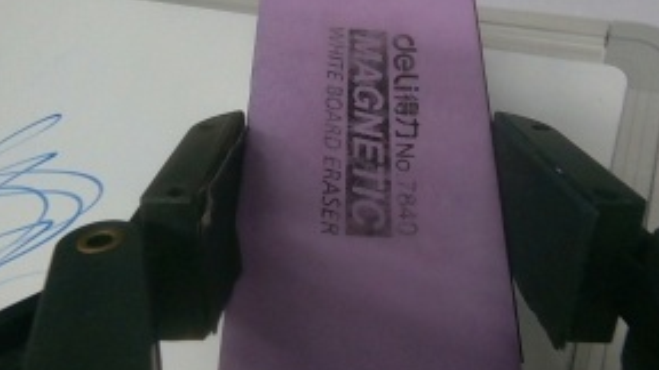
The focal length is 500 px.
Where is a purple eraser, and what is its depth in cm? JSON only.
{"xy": [369, 316], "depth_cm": 8.0}
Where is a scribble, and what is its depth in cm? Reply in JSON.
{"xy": [5, 177], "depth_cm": 21.6}
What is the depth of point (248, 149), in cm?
9.3
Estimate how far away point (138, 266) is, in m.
0.060
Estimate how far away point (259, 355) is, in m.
0.080
